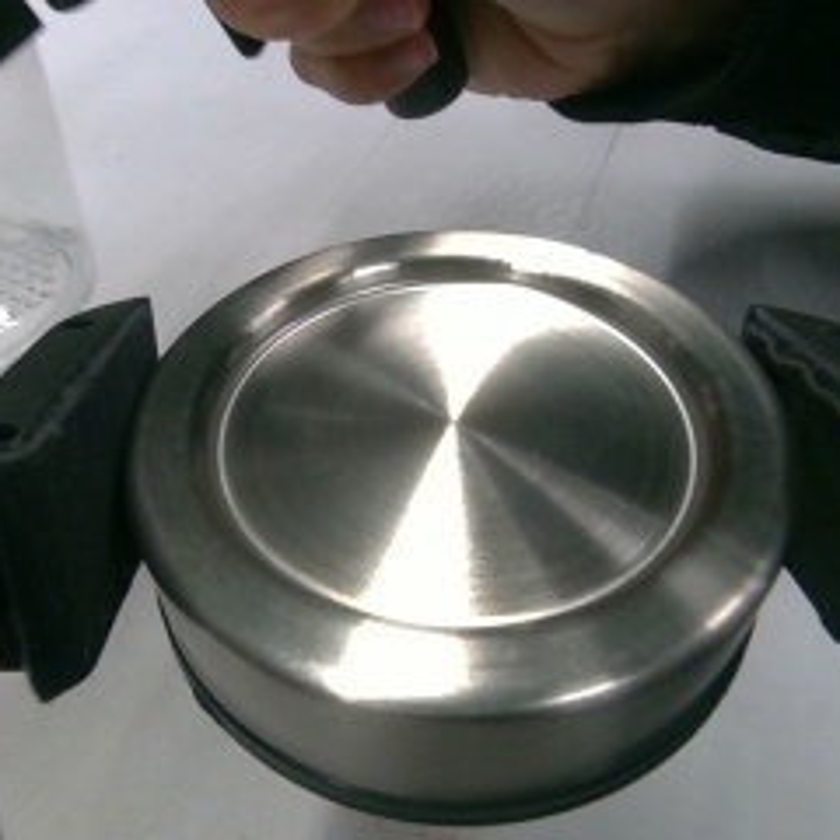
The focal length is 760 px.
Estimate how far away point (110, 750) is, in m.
0.16
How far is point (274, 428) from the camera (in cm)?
9.3
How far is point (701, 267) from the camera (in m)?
0.28
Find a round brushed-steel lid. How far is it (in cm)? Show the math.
Location: (456, 456)
Edges: (149, 565), (782, 470)
Size in the image = sqrt((782 - 149)^2 + (565 - 470)^2) = 640 px
Actual size ≈ 6.9 cm
Distance from the camera = focal length * actual size / size in the image = 760 * 6.9 / 640 = 8.2 cm
